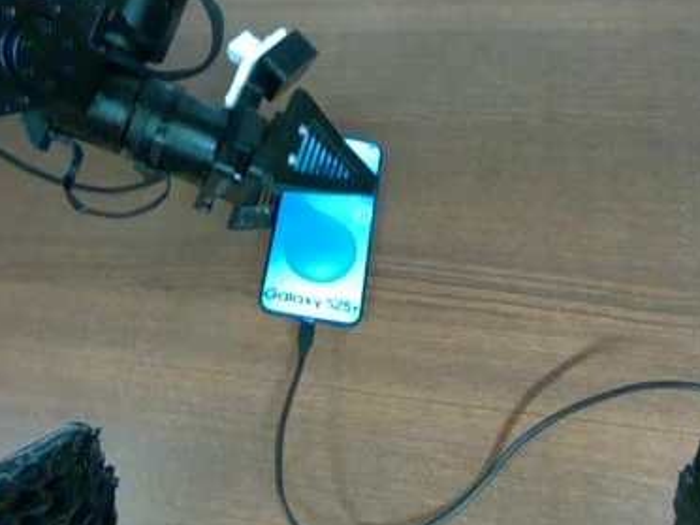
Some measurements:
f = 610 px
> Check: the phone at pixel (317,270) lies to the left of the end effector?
yep
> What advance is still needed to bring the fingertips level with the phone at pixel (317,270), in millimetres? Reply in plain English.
Ignoring sideways offset, the phone at pixel (317,270) is ahead of the fingertips along the gripper's pointing direction by 342mm.
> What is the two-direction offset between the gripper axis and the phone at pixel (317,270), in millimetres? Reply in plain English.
The alignment correction needed for the phone at pixel (317,270) in the gripper's own frame is 66mm to the left and 145mm down.
